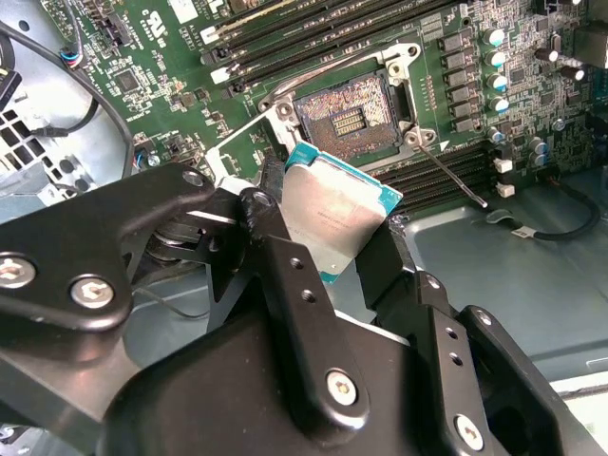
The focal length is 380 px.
the surface at x=111, y=137 or the surface at x=586, y=21 nearer to camera
Answer: It's the surface at x=586, y=21.
Distance, the surface at x=586, y=21 to the surface at x=111, y=137 (inches)?
Answer: About 11.9 in.
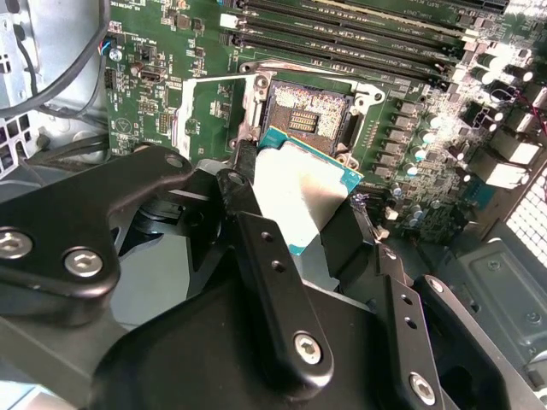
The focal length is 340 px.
the surface at x=497, y=49 or the surface at x=13, y=236 nearer to camera
Answer: It's the surface at x=13, y=236.
Distance, the surface at x=167, y=189 to the surface at x=497, y=49 (inches)?
Answer: About 9.3 in.
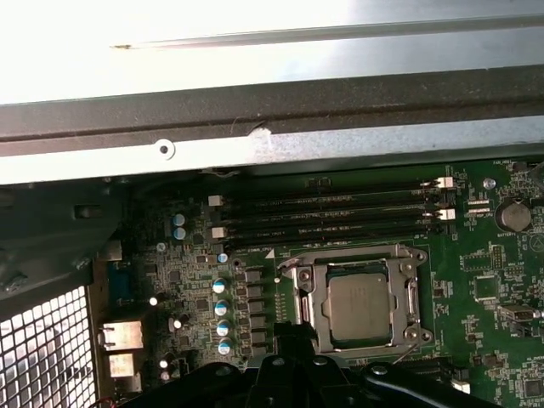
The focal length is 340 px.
the surface at x=485, y=390 or the surface at x=11, y=218 nearer to camera
Answer: It's the surface at x=11, y=218.
Distance, the surface at x=156, y=49 to the surface at x=11, y=218 (inches)?
Answer: About 7.3 in.
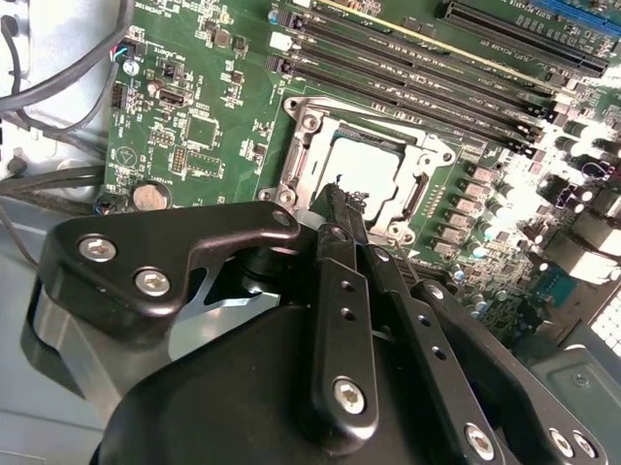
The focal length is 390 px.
the surface at x=90, y=268 or the surface at x=224, y=111 nearer to camera
Answer: It's the surface at x=90, y=268.
Distance, the surface at x=154, y=295 to the surface at x=211, y=102 (inches)?
Answer: About 6.5 in.
